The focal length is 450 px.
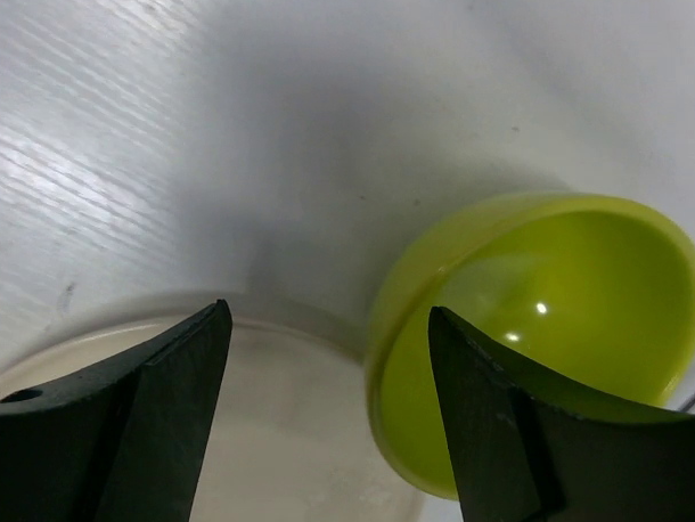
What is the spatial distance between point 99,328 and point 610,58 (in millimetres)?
205

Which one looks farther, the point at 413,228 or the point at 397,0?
the point at 413,228

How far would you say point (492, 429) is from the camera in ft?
0.276

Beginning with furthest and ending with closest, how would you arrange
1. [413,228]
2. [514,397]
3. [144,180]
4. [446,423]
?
[413,228] > [144,180] > [446,423] > [514,397]

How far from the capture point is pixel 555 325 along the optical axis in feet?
0.601

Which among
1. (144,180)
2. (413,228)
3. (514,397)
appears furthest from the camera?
(413,228)

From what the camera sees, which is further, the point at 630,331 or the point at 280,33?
the point at 630,331

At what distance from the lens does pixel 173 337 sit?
0.111m

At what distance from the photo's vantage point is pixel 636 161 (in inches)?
6.99

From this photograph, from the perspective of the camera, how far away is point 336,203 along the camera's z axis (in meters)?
0.159

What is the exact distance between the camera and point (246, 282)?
6.49 inches

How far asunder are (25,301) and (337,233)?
0.362ft

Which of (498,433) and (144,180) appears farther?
(144,180)

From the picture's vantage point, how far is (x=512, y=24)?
146 mm

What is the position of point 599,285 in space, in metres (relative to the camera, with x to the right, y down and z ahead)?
(0.096, 0.009, 0.169)

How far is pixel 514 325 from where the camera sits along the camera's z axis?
188mm

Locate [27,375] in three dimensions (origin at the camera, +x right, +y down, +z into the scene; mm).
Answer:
(-113, 40, 156)

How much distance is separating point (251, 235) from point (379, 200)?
0.157ft

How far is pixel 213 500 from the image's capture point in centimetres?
20.4

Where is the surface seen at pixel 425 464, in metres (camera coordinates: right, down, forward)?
(0.027, 0.071, 0.154)

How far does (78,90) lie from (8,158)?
0.100 ft

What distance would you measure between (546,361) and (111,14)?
194 mm

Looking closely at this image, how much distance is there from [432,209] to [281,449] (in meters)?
0.124
